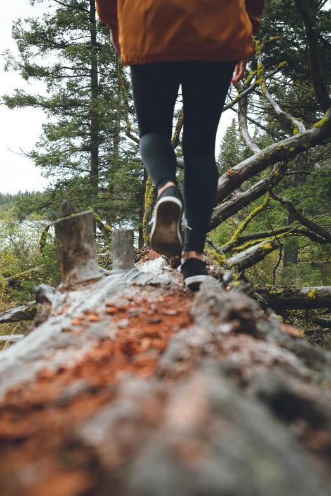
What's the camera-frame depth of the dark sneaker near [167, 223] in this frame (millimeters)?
1155 millimeters

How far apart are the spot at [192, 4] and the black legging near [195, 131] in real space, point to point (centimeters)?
35.0 centimeters

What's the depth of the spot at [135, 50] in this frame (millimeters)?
1077 millimeters

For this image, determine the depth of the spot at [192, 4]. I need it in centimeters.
102.0 centimeters

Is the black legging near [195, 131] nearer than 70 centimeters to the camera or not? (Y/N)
N

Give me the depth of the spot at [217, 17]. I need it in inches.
40.5 inches

